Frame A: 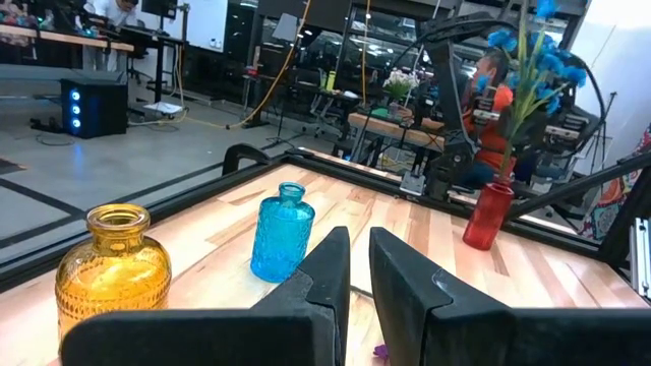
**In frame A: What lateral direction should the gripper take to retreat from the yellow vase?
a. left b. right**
b. right

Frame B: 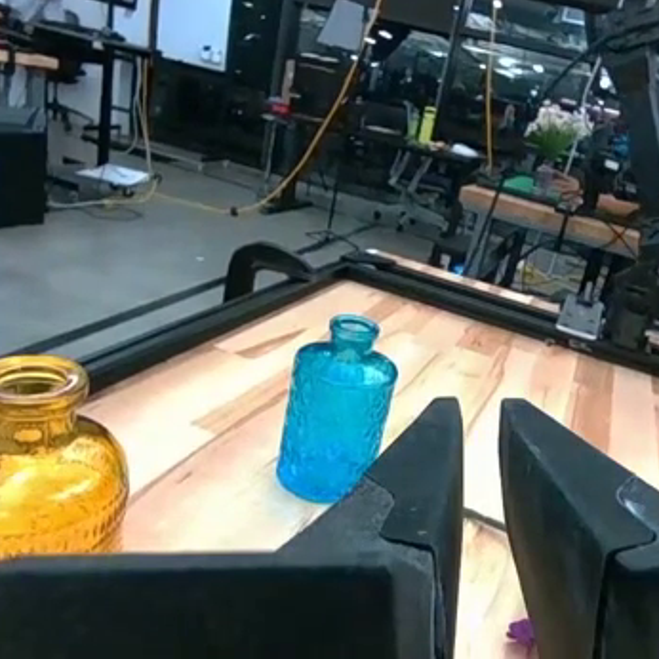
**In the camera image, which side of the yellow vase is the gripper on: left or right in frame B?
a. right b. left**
a. right

